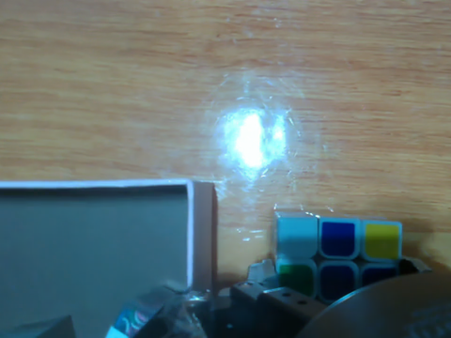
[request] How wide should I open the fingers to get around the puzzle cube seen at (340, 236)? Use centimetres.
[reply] 1.9
